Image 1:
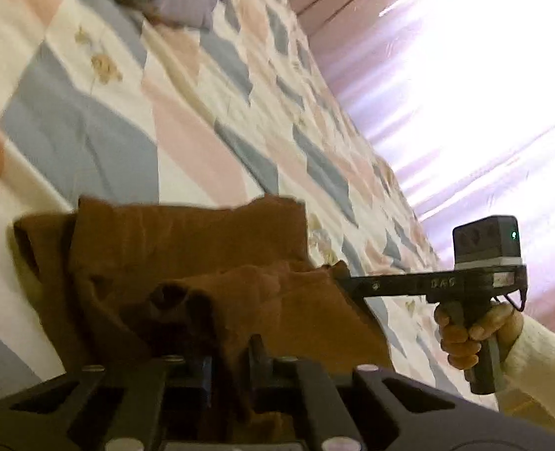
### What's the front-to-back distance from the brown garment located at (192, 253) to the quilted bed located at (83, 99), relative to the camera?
roughly 6.4 cm

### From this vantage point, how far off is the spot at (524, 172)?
roughly 158.2 cm

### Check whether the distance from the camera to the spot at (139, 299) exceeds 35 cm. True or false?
false

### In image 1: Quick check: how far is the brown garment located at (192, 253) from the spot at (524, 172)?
roughly 195.2 cm

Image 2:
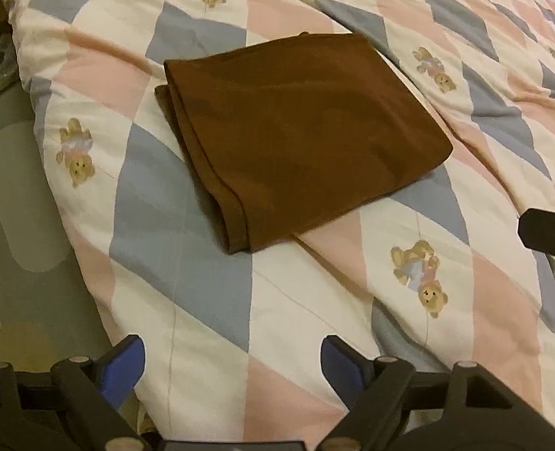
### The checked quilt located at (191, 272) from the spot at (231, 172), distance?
roughly 9.1 cm

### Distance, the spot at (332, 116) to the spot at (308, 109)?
roughly 2.4 cm

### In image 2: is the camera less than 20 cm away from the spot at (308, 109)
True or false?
false

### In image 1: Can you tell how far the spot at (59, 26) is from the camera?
roughly 25.8 cm

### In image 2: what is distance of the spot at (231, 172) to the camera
roughly 31.1 cm

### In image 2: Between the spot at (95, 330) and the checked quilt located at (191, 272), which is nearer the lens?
the checked quilt located at (191, 272)

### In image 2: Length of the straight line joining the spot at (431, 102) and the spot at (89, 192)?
roughly 43.5 cm

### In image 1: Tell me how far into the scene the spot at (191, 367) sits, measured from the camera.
roughly 9.5 cm

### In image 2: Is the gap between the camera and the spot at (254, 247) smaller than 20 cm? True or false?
false

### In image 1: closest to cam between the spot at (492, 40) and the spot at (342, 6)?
the spot at (492, 40)

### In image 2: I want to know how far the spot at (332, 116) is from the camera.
roughly 34.4 cm

